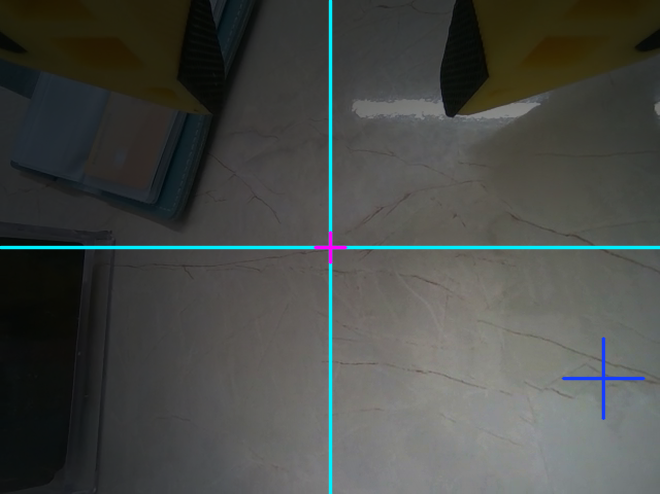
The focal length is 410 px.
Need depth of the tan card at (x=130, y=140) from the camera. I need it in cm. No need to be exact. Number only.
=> 17
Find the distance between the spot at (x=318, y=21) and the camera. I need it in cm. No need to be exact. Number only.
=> 15
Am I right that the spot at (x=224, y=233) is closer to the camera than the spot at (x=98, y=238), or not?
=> Yes
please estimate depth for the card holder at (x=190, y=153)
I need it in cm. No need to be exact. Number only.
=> 15
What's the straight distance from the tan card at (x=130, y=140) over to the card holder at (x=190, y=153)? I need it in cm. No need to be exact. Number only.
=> 4
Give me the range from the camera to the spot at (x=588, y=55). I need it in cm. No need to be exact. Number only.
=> 6
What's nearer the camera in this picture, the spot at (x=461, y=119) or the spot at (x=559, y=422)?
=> spot at (x=559, y=422)
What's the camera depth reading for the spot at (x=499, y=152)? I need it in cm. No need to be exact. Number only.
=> 10
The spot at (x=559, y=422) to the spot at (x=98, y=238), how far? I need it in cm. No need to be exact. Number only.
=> 18
